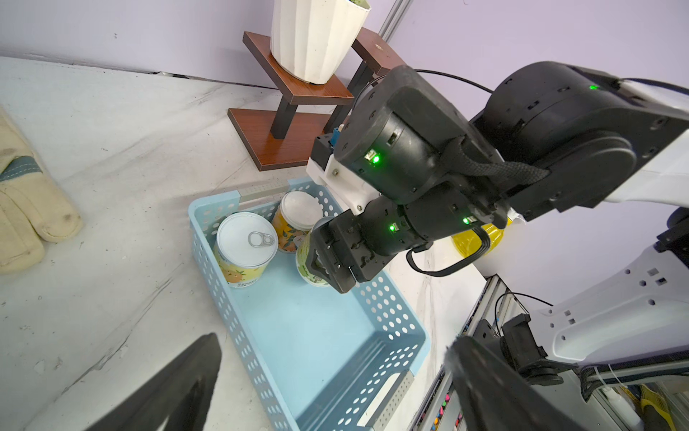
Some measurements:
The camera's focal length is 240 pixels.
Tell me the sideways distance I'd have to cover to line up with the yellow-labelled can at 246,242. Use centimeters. 11.5 cm to the left
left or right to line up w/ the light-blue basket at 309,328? left
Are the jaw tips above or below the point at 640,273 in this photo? below
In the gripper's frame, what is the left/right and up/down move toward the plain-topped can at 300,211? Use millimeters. 57 mm to the left, 72 mm down
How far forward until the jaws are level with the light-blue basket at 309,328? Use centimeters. 17.6 cm
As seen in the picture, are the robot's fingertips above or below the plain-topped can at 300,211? below
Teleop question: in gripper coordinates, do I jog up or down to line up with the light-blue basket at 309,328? down
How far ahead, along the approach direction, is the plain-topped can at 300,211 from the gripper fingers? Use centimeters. 25.6 cm
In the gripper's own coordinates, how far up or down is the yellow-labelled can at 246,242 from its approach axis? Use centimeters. 8.1 cm down
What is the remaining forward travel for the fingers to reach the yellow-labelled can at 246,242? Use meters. 0.193 m
